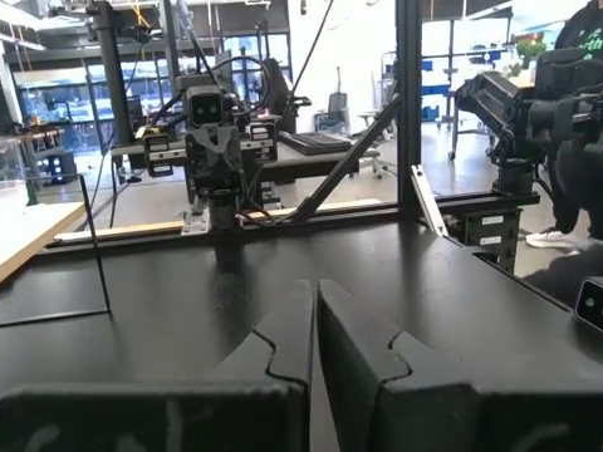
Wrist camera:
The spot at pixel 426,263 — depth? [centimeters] 60.4 cm
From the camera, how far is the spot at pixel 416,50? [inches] 28.9 in
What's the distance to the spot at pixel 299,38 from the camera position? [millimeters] 4554 mm
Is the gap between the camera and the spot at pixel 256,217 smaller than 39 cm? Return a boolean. false
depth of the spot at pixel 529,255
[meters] 2.738 m
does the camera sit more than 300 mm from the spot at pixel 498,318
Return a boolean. true
